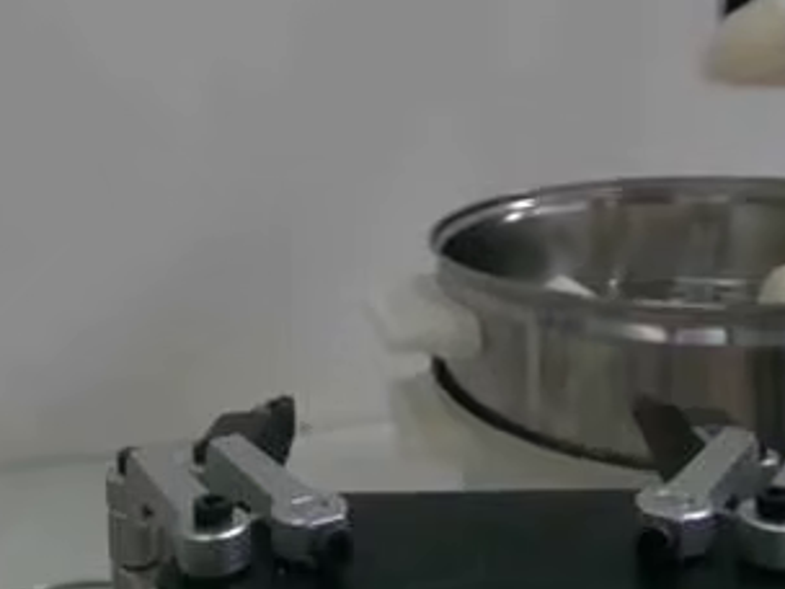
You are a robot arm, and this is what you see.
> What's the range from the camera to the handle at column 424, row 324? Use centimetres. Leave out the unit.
40.8
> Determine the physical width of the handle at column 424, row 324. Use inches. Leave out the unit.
1.5
